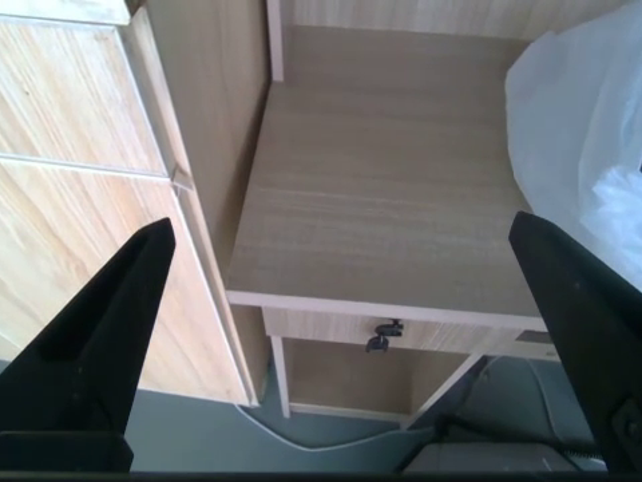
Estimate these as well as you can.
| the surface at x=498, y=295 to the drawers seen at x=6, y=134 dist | 0.457 m |
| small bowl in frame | no |
